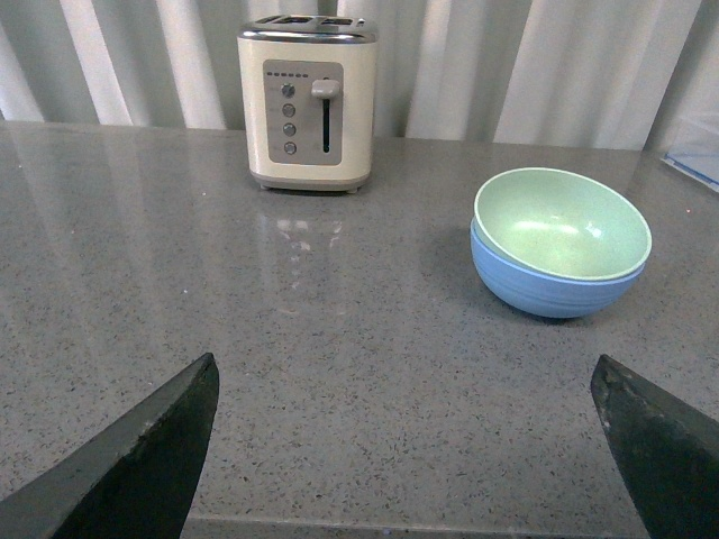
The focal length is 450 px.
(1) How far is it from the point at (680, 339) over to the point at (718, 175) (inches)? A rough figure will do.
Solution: 18
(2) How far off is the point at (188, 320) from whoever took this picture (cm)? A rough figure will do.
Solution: 34
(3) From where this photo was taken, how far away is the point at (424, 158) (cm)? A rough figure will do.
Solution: 70
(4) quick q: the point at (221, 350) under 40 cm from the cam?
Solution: yes
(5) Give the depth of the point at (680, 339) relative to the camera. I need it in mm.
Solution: 349
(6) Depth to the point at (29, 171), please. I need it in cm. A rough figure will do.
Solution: 59
